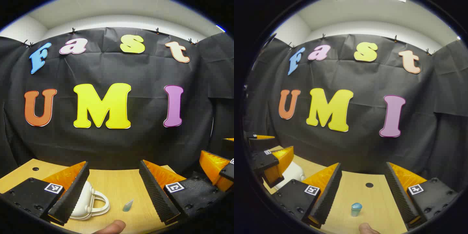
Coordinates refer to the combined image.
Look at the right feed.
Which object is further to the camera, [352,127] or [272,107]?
[272,107]

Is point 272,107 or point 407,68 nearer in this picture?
point 407,68

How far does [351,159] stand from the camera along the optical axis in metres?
0.74

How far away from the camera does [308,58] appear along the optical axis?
81.9 centimetres

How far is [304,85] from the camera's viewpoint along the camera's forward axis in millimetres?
826

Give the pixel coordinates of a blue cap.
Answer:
(356, 209)

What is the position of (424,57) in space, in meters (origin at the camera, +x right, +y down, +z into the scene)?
(0.665, -0.675, 0.688)

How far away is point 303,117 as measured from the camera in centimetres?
80.5

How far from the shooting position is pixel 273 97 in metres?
0.90

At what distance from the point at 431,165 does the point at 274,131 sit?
5.151 feet

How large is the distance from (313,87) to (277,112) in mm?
494

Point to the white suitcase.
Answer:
[293,173]

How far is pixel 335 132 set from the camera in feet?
2.42

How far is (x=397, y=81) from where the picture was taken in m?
0.70

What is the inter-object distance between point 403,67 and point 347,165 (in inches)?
39.58

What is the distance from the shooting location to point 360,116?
27.62 inches

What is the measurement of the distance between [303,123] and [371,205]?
81.6cm

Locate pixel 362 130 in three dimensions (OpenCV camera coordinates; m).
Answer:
(0.074, 0.099, 0.698)
